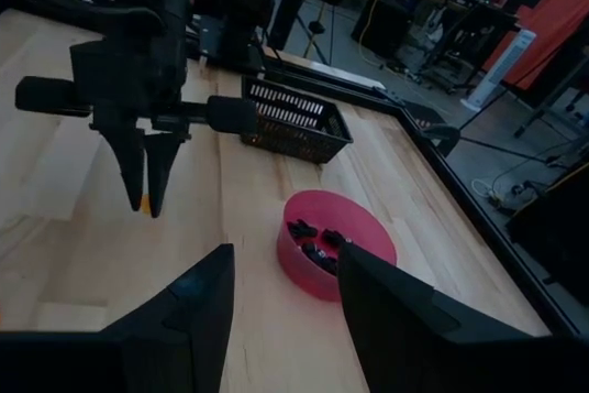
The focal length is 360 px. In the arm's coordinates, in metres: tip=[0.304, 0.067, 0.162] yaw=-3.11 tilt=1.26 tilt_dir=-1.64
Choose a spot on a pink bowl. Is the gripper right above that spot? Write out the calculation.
Pink bowl: at (329, 211)
Going straight down, the gripper lands: below the image
Offset right in the image ≈ 0.128 m
Offset up in the image ≈ 0.222 m
Image right, in the arm's axes = (cos(yaw), sin(yaw)) = (cos(-3.11), sin(-3.11)) = (-1.000, -0.032)
Image up, in the arm's axes = (-sin(yaw), cos(yaw)) = (0.032, -1.000)
Move = offset right · image right + offset up · image up = 0.128 · (-1.000, -0.032) + 0.222 · (0.032, -1.000) = (-0.121, -0.226) m
Target = tip + move = (0.304, 0.067) + (-0.121, -0.226) = (0.183, -0.159) m
Distance to move = √((-0.121)² + (-0.226)²) = 0.256 m
Lined up (within 0.02 m)? 0.256 ≥ 0.02, so no
